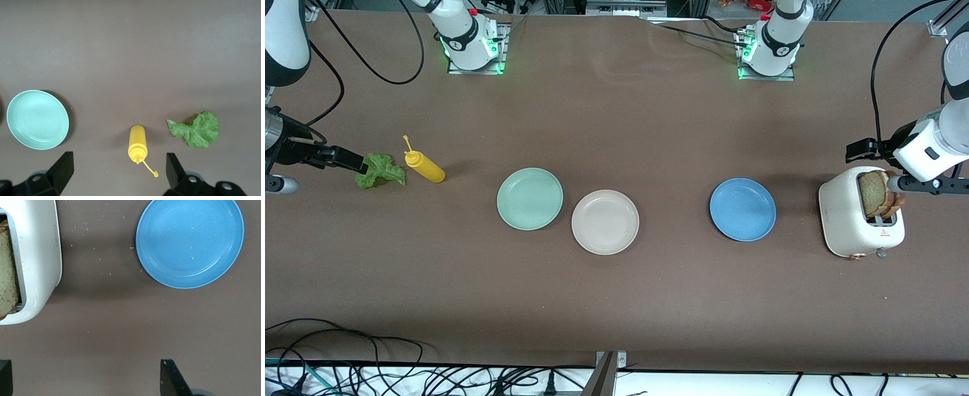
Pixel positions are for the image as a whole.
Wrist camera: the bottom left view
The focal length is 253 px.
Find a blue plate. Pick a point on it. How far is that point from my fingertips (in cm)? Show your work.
Where the fingertips would meet: at (87, 364), depth ≈ 16.4 cm
Blue plate: at (190, 234), depth ≈ 47.8 cm
Forward = object depth - fingertip depth = 47.8 - 16.4 = 31.4 cm
Right of the fingertips ≈ 17.6 cm
Down from the fingertips ≈ -12.9 cm
Total distance = √(forward² + right² + down²) = √(31.4² + 17.6² + (-12.9)²) = 38.2 cm
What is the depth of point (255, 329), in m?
0.54
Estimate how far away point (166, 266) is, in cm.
49.5
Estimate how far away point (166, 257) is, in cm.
49.1
